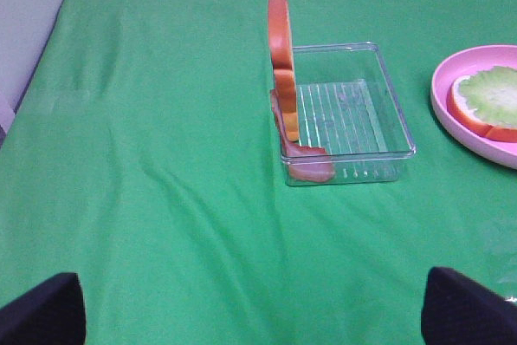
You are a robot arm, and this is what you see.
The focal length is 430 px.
Would a 100 mm advance of the TCP along its approach vector fall short of the plate at (511, 154)? Reply YES or NO.
YES.
How far must the arm move sideways so the gripper is aligned with the plate at (511, 154)?
The TCP must translate sideways to align with the plate at (511, 154), by 264 mm right.
